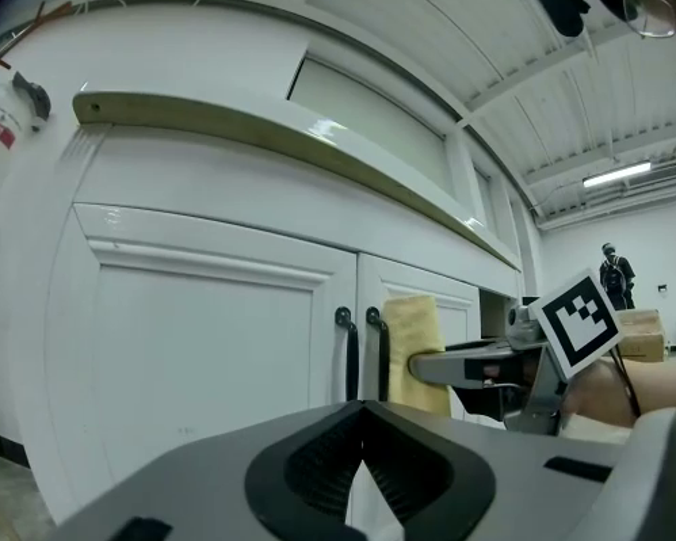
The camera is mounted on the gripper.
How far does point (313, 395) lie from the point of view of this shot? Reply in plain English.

From the lens, point (313, 395) is about 6.8 inches away.

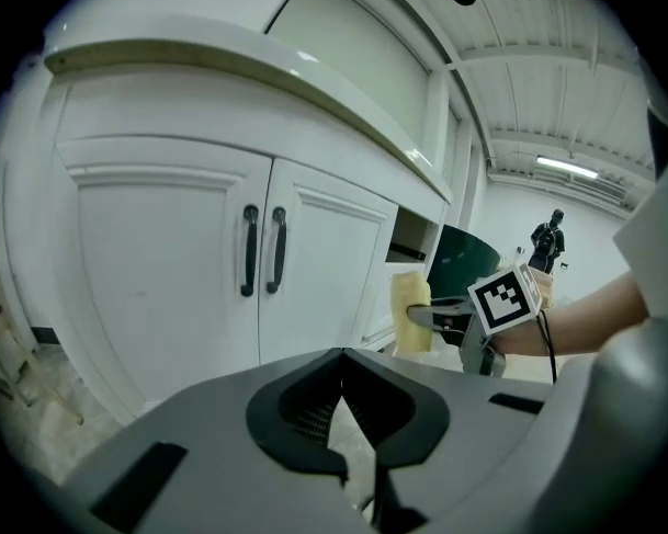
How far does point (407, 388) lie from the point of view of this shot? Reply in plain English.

From the lens, point (407, 388) is about 2.3 inches away.

